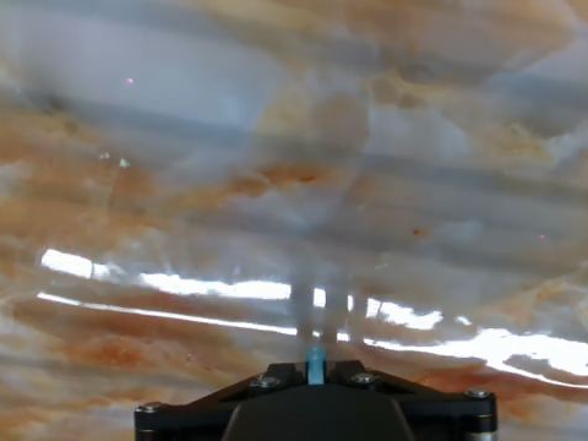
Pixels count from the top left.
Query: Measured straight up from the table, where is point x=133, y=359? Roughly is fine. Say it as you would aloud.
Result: Zero centimetres.
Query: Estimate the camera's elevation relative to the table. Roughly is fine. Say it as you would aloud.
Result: Eighteen centimetres.
